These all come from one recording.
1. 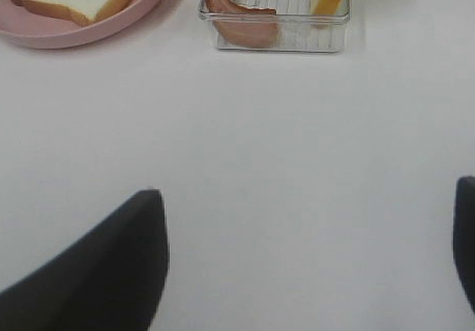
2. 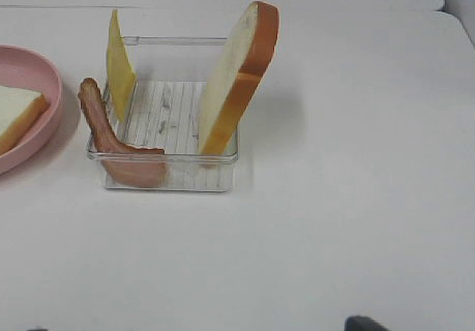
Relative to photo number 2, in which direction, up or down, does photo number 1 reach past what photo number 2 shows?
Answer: down
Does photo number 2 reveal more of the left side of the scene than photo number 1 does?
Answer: no
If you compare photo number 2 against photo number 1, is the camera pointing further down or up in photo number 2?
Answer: up
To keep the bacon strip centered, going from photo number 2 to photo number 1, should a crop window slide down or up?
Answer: up
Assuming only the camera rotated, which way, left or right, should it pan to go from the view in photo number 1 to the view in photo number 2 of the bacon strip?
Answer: right
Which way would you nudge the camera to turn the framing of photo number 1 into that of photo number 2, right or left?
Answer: right
